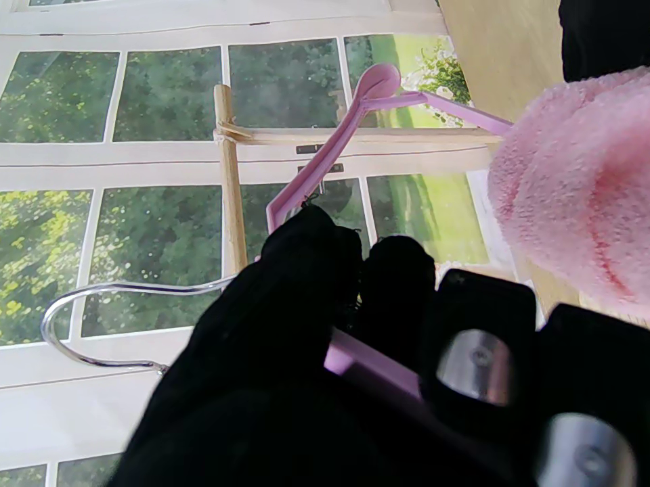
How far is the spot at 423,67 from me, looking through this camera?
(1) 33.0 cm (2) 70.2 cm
2
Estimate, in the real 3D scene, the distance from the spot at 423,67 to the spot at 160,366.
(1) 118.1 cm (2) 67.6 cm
2
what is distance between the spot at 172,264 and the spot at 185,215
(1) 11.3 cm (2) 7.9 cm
2
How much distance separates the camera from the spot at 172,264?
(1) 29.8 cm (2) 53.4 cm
2
